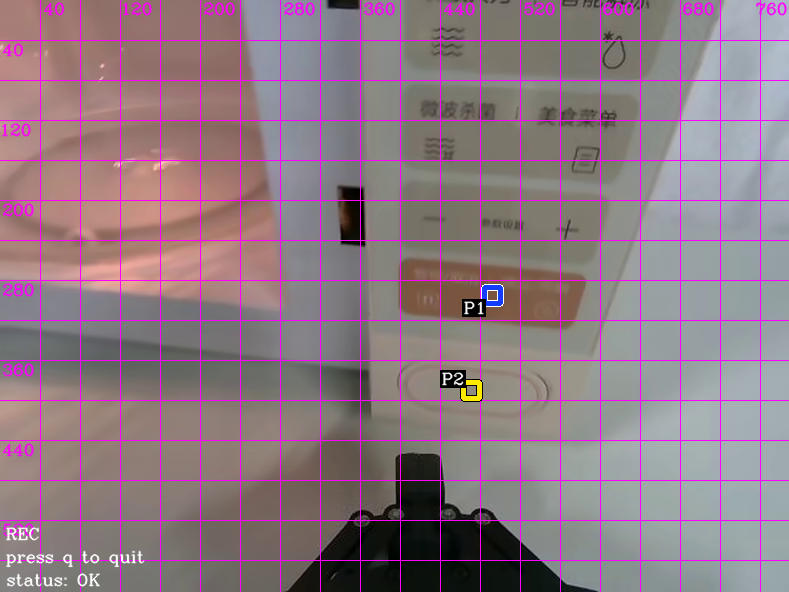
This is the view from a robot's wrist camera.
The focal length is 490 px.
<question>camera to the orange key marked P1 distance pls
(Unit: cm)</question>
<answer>~15.7 centimetres</answer>
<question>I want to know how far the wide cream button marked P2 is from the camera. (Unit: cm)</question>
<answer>~18.6 centimetres</answer>
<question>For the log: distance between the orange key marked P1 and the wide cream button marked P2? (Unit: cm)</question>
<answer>~4.6 centimetres</answer>
